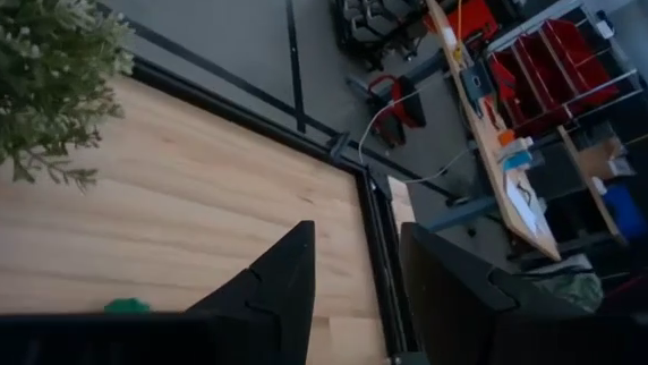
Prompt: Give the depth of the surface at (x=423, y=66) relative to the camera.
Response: Approximately 2.79 m

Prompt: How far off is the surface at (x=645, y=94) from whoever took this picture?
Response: Approximately 3.58 m

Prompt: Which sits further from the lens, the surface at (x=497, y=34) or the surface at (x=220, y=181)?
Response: The surface at (x=497, y=34)

